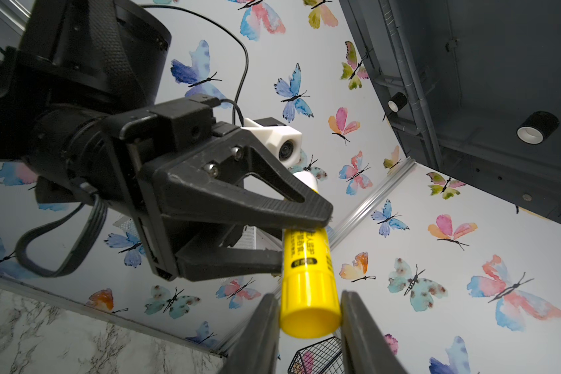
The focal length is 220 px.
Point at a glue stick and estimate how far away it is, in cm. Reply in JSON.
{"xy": [310, 309], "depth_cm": 7.7}
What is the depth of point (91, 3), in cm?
11.8
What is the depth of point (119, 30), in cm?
12.7
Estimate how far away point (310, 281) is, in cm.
8.4
